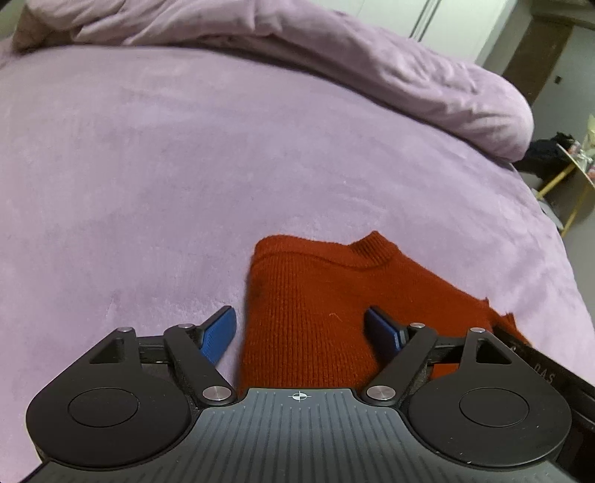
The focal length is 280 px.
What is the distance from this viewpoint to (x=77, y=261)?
13.5 centimetres

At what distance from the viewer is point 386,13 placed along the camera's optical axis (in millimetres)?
1254

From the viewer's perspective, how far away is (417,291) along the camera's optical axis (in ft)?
0.549

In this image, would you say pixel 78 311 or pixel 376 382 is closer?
pixel 376 382

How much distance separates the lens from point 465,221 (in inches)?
11.61

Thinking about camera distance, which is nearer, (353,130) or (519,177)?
(353,130)

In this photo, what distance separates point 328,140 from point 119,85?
0.318m

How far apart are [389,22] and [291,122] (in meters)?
1.713

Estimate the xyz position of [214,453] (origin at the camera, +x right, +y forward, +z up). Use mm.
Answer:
(-17, 41, -41)

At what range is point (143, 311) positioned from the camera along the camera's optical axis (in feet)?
0.438

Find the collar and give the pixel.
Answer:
[371, 249]

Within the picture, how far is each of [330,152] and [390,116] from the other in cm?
25.6

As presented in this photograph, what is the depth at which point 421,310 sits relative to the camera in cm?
16.0

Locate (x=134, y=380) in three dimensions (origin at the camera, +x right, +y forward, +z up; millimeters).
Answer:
(-45, 59, -37)

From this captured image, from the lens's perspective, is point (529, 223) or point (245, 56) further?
point (245, 56)

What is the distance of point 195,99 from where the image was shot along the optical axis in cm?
30.4

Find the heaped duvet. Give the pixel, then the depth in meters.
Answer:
(371, 74), 0.473 meters

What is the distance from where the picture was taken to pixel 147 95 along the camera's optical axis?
28.8cm

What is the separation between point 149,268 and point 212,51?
0.547m
